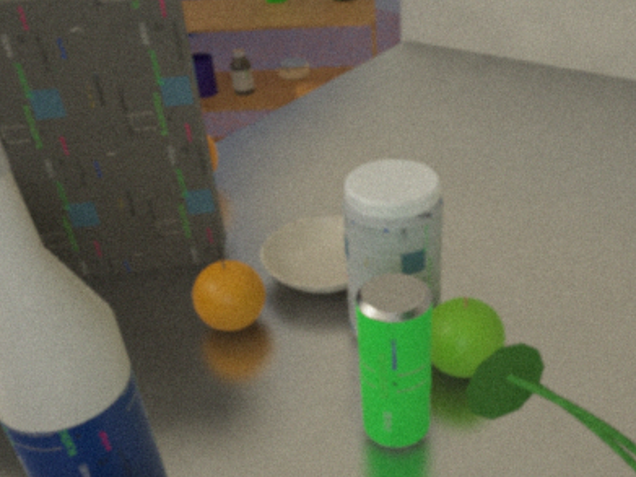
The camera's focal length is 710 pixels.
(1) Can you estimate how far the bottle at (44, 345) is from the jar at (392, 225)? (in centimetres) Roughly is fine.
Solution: 28cm.
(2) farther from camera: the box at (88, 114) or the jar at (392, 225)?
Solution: The box.
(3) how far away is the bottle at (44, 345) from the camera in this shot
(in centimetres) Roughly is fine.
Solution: 36cm.
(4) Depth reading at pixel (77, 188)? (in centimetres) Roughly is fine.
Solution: 71cm.
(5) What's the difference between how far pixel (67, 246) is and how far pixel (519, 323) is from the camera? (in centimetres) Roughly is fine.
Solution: 10cm.
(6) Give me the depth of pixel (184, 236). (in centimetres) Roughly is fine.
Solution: 75cm.
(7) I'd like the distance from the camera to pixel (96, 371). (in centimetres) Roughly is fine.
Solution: 38cm.
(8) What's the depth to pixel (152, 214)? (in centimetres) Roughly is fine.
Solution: 73cm.
